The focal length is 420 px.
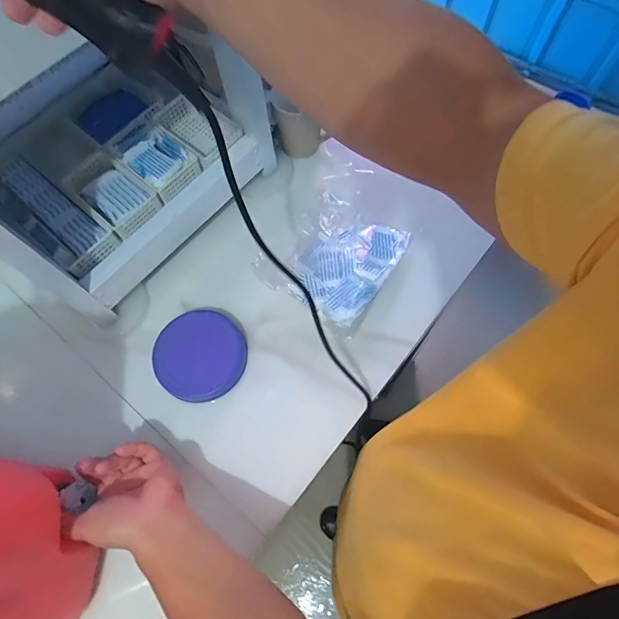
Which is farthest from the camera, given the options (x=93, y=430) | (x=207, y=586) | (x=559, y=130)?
(x=93, y=430)

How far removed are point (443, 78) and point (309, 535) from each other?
4.227ft

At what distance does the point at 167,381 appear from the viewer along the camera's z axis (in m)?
0.525

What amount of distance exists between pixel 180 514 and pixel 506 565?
289 mm

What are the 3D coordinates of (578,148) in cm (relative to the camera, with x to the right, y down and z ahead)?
(15.9, -9.5, 24.7)

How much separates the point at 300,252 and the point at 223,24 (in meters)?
0.352

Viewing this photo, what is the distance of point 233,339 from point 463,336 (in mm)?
868

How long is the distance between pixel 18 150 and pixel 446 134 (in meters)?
0.604

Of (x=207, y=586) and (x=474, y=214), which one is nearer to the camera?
(x=474, y=214)

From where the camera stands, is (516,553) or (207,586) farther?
(207,586)

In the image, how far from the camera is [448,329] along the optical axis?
4.013 feet

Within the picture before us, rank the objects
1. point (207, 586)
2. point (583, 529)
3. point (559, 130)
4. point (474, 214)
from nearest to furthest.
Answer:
1. point (583, 529)
2. point (559, 130)
3. point (474, 214)
4. point (207, 586)

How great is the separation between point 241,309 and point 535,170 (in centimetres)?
40.5

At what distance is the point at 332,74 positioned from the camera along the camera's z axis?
264 millimetres

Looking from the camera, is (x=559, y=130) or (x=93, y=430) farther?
(x=93, y=430)

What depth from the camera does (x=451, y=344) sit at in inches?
49.41

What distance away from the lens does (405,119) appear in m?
0.274

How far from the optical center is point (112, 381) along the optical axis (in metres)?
0.550

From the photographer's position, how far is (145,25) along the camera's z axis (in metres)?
0.243

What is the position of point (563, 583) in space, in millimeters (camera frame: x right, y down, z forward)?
(135, 146, 222)

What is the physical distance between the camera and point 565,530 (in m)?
0.232

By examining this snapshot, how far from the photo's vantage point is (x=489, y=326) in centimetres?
116.5

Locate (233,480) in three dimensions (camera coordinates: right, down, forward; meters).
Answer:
(-0.092, 0.206, 0.503)
